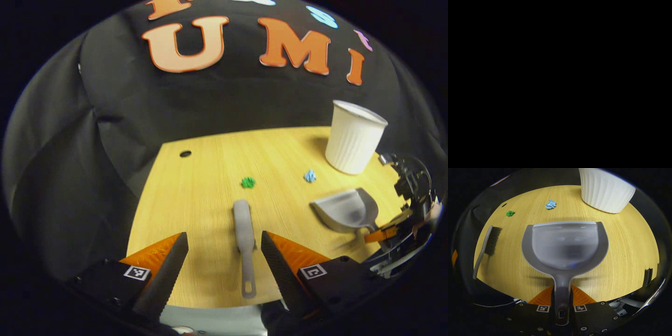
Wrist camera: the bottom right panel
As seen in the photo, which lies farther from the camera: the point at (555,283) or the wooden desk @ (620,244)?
the wooden desk @ (620,244)
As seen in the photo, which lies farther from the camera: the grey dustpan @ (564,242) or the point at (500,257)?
the point at (500,257)
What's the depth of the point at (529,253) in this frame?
approximately 16.7 centimeters
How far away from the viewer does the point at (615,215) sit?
approximately 20.1 centimeters
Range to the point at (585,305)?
approximately 6.5 centimeters
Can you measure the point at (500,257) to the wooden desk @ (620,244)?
approximately 42.1 centimeters
